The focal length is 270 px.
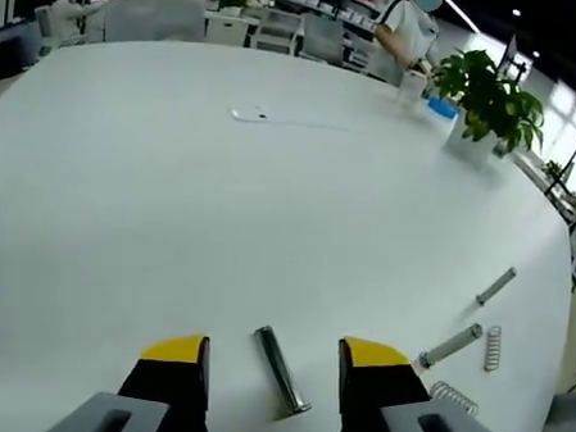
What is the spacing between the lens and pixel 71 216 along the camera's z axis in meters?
0.173

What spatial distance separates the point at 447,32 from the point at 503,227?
638.1 cm

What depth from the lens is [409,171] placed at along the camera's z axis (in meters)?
0.435

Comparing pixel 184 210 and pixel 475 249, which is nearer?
pixel 184 210

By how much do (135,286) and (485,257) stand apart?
43.2 cm

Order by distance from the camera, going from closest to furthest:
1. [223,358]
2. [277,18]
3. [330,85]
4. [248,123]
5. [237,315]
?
[223,358] < [237,315] < [248,123] < [330,85] < [277,18]

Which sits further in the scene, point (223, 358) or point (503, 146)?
point (503, 146)

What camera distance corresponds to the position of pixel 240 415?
12.2 centimetres

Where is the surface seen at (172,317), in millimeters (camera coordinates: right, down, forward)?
(-73, 64, 153)

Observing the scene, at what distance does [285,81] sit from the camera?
603 mm

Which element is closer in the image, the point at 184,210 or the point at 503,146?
the point at 184,210

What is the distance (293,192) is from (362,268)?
10.5cm

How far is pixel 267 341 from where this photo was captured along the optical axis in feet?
0.500

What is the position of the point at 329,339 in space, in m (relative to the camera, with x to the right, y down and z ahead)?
(0.029, 0.086, 0.176)

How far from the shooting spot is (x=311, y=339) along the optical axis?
6.77 inches

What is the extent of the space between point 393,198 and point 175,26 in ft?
3.589

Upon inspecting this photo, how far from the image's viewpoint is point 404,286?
23.4 centimetres

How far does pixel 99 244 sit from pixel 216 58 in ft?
2.100

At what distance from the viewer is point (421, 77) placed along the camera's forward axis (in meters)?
0.760

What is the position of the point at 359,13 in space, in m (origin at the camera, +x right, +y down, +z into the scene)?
(1.510, -4.149, 4.296)

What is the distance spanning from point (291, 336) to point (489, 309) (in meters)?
0.253

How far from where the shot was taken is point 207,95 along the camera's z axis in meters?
0.409

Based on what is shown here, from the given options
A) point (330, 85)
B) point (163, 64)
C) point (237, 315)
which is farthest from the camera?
point (330, 85)
